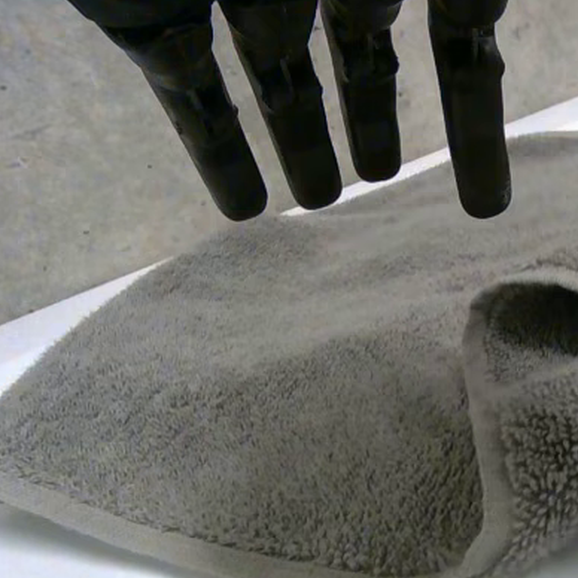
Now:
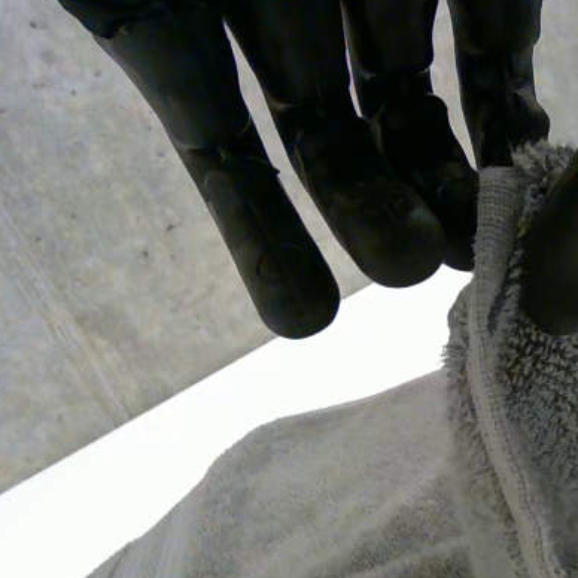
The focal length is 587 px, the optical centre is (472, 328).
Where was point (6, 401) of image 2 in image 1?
[159, 176]
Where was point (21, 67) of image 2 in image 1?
out of view
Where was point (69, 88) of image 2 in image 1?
out of view
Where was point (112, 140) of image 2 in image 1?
out of view
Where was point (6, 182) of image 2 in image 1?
out of view
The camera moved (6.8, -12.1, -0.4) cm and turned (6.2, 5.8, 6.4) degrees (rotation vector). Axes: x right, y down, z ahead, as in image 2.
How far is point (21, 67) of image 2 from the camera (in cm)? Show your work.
Match in image 1: out of view, so can't triangulate
Depth ≈ 54.4 cm
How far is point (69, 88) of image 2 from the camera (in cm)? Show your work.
Match in image 1: out of view, so can't triangulate
Depth ≈ 56.9 cm
